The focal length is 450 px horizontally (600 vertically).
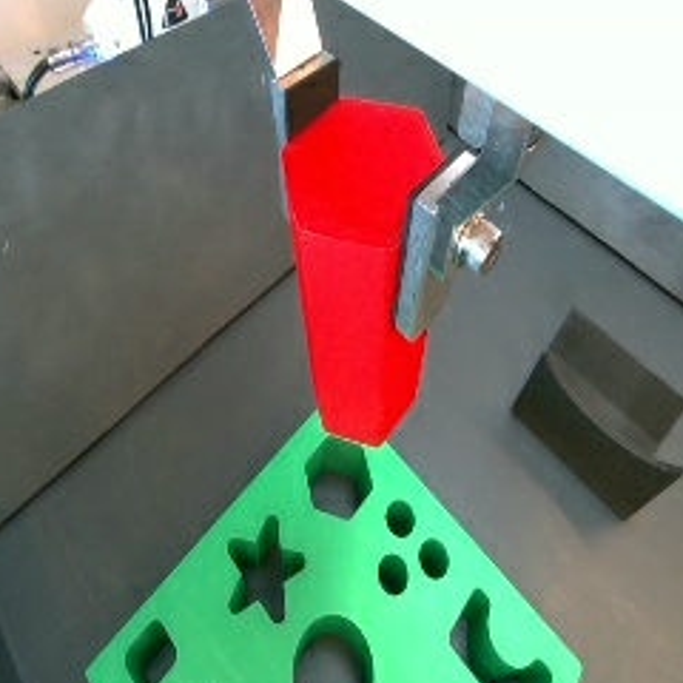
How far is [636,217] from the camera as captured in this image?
52.9 cm

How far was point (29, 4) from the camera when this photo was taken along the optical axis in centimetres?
77.9

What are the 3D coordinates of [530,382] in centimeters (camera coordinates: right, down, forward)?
(17.3, 2.8, 41.1)

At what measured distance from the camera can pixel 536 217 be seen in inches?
22.76

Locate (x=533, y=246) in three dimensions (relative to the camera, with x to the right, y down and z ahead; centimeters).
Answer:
(23.7, -8.8, 55.3)

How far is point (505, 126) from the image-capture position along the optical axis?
0.332ft

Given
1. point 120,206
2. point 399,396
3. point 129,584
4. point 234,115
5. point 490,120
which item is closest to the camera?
point 490,120

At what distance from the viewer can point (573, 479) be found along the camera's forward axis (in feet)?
1.356

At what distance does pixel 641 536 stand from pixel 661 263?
262 millimetres

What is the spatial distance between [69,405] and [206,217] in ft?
0.580

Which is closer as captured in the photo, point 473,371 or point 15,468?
point 15,468

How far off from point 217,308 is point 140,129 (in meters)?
0.142

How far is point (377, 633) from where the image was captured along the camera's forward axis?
29.5 centimetres

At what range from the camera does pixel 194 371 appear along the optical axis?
0.434 m

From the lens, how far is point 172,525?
0.364 m

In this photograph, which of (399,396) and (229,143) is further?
(229,143)

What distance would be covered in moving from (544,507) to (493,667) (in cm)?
13.0

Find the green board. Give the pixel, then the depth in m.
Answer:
(226, 653), 0.283 m
